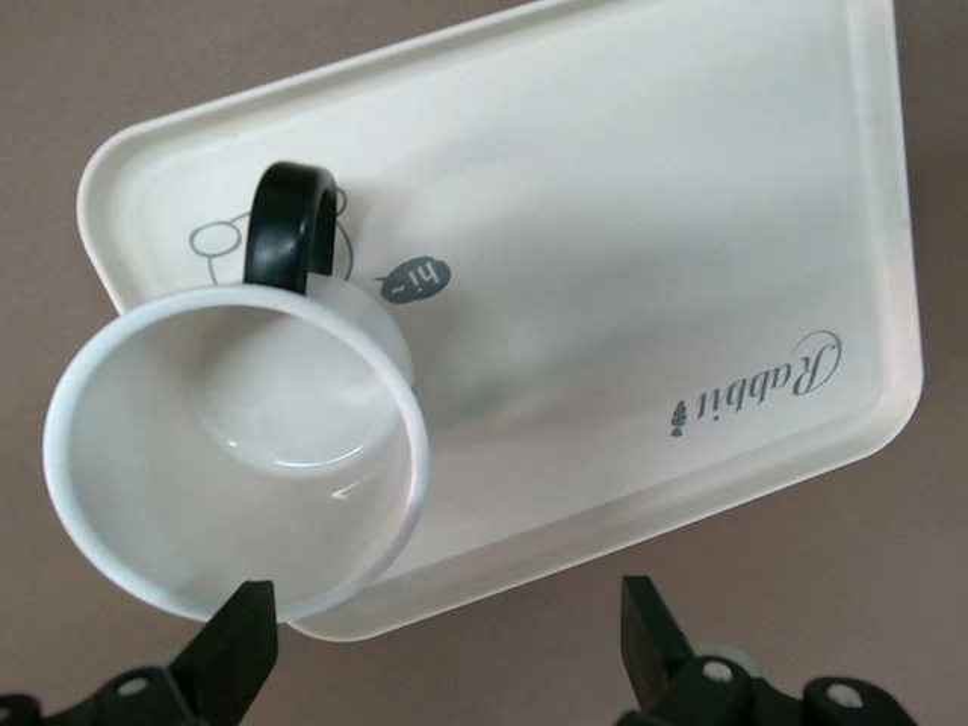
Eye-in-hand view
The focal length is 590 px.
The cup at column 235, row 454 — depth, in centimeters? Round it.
23 cm
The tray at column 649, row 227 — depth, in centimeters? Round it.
24 cm
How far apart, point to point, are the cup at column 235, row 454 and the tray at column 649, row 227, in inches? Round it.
8 in
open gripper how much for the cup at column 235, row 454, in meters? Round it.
0.12 m
